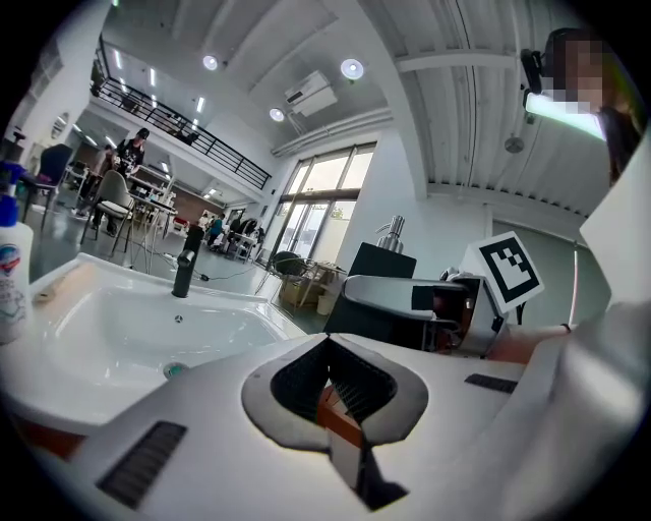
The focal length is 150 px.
From where the picture was taken, point [369, 310] is about 0.4 feet away.
Of point [441, 312] and point [366, 236], the camera is farther from point [366, 236].
The camera is separated from point [308, 243] by 12.7 feet.
The camera is separated from point [469, 236] by 5.5 feet.
The 3D distance between point [469, 236] and point [308, 243] comes to 10.8 feet.
